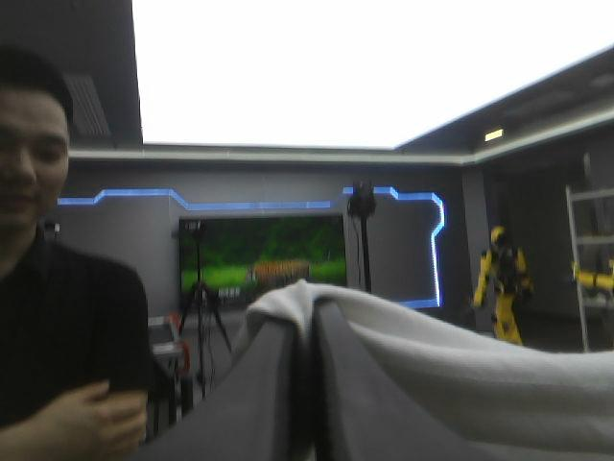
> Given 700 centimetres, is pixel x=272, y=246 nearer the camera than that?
Yes
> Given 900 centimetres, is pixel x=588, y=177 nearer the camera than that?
Yes
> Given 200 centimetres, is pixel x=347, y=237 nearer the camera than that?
No
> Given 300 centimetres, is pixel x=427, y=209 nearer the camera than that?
No
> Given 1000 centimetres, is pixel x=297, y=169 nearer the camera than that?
Yes
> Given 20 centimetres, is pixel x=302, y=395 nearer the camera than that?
Yes
